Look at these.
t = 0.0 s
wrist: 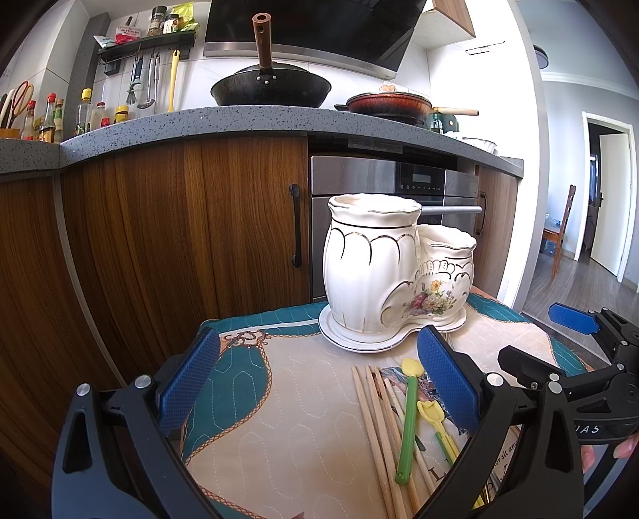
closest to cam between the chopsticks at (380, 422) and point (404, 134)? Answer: chopsticks at (380, 422)
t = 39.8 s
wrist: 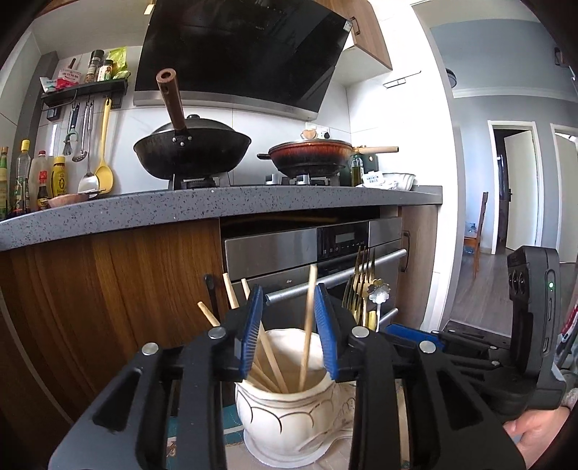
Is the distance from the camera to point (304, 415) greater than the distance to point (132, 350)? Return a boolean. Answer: false
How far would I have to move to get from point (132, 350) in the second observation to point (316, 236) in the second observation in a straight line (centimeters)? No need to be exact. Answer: 43
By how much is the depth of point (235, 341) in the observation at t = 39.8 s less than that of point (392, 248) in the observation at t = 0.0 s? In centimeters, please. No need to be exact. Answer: 11
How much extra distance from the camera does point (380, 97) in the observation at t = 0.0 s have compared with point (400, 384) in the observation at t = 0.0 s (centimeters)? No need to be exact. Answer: 45
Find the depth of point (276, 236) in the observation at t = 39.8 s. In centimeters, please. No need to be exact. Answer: 41
